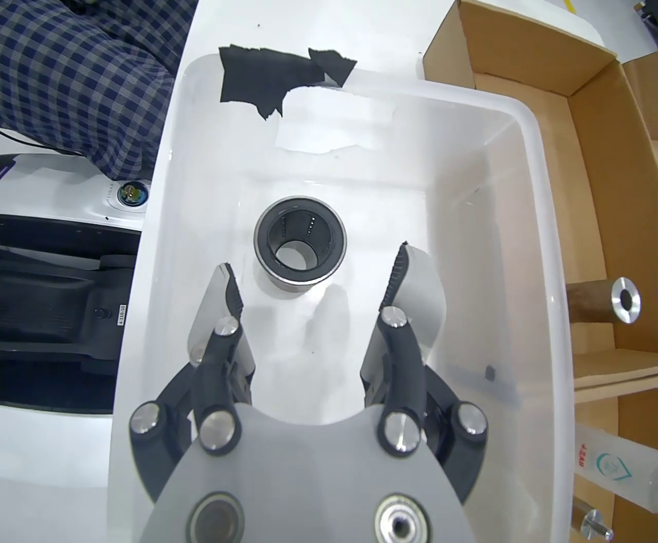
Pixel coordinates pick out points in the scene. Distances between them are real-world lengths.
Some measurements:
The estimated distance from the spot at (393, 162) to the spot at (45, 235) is 62.1 centimetres.
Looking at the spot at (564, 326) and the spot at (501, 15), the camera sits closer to the spot at (564, 326).
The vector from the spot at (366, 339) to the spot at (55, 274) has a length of 60.5 centimetres.
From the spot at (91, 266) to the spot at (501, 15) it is 75.6 centimetres.
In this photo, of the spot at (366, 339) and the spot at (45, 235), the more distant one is the spot at (45, 235).
